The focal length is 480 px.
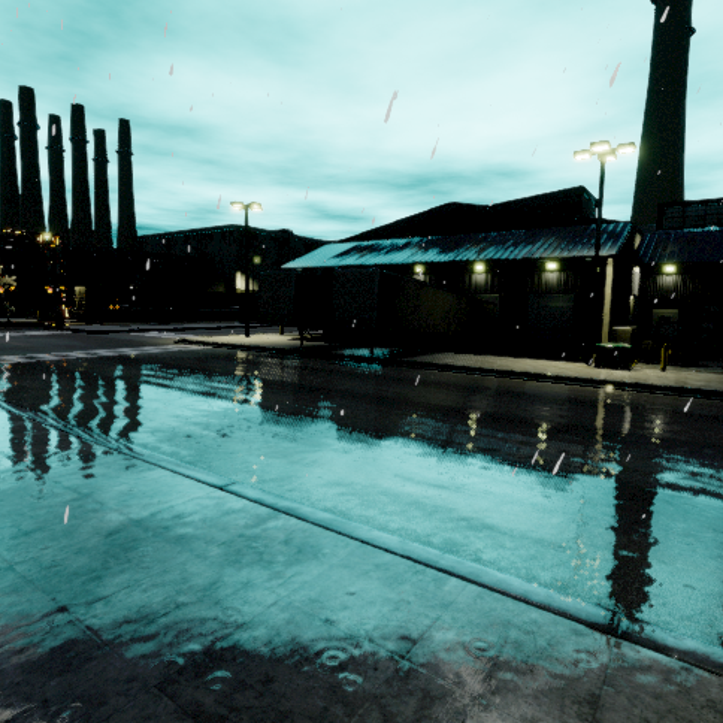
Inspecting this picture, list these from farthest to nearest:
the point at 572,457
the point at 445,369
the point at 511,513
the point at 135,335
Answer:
the point at 135,335 → the point at 445,369 → the point at 572,457 → the point at 511,513

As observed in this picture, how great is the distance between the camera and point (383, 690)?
3337 mm

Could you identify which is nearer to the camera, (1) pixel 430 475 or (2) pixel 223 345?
(1) pixel 430 475

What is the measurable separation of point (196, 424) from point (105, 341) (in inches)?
1049

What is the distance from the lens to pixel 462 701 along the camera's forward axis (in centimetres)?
326

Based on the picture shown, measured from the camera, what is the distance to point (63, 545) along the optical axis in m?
5.18

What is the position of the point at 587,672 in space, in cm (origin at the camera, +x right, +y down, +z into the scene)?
(165, 227, 354)

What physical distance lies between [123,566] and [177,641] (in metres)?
1.39

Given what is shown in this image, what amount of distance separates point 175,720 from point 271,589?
1.46 m

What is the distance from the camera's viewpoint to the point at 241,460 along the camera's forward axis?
887cm

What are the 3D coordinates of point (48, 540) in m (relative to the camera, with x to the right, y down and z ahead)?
(-3.45, 1.96, 5.31)

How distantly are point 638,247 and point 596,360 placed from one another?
14709 millimetres

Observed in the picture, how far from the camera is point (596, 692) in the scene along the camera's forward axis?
3.36 meters

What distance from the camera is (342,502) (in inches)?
279

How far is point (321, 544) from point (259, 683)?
1972 mm

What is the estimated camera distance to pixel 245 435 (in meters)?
10.6

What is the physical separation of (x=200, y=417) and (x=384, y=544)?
26.5ft

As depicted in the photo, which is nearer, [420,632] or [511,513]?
[420,632]

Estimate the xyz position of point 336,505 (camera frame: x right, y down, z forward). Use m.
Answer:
(-0.36, 2.09, 6.99)

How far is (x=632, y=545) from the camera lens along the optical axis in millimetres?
5973

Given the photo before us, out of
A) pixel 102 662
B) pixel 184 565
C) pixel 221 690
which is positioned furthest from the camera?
pixel 184 565

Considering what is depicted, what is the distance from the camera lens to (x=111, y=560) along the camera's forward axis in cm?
491

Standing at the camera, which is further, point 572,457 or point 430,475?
point 572,457
